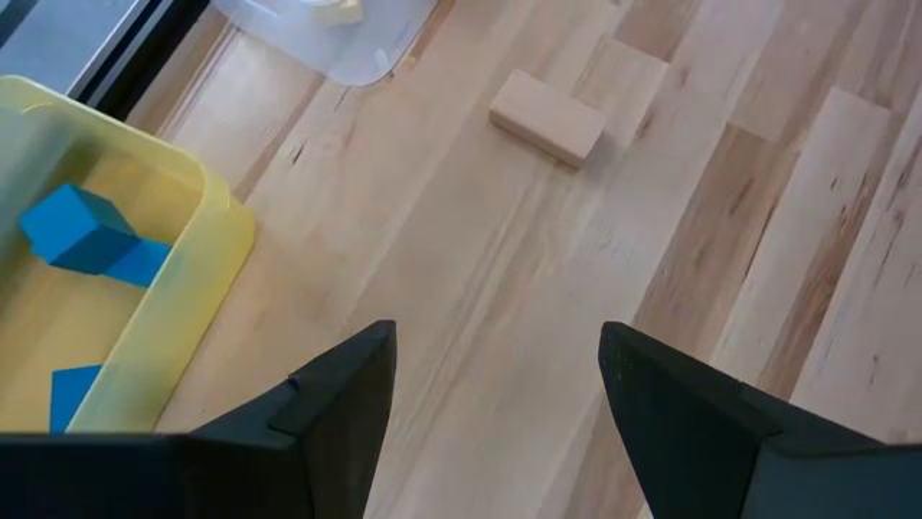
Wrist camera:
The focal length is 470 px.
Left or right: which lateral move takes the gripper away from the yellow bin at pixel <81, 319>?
Right.
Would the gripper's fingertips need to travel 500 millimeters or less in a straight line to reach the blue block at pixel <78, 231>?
Yes.
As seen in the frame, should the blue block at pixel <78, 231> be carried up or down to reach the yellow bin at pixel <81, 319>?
Down.
